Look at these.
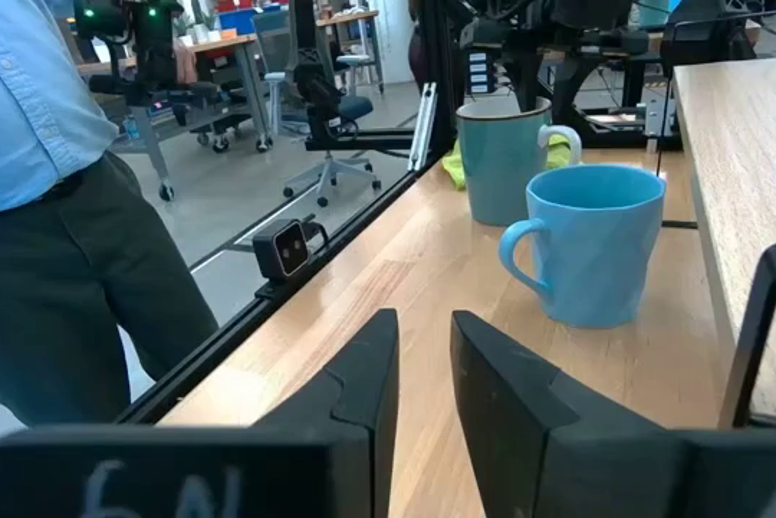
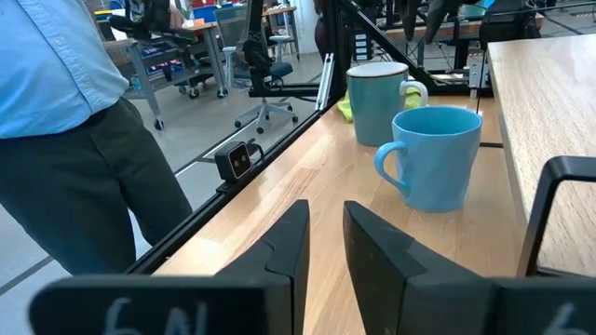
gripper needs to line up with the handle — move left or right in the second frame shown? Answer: right
